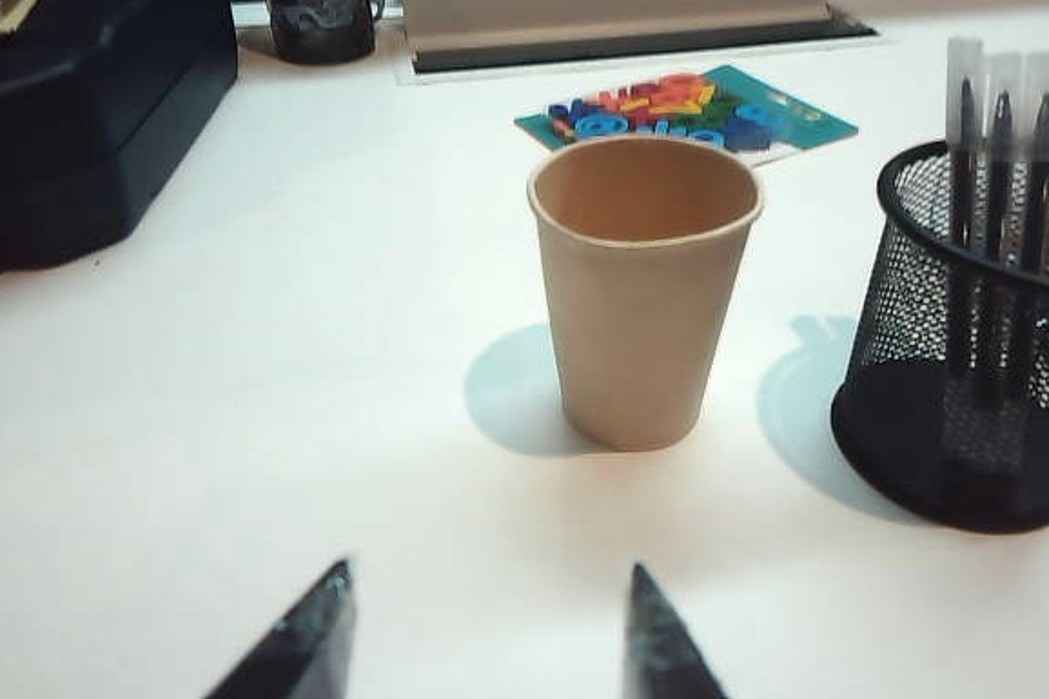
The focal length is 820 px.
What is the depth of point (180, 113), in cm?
47.1
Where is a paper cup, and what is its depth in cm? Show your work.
Position in the image: (645, 216)
Edge pixels: (635, 134), (684, 434)
Apparent size = √((684 - 635)² + (434 - 134)²) = 304 px
Actual size ≈ 10.8 cm
Distance = focal length · actual size / apparent size = 820 · 10.8 / 304 = 29.1 cm
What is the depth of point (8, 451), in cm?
29.2
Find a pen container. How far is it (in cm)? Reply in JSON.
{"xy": [991, 371], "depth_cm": 23.7}
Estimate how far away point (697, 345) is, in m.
0.268
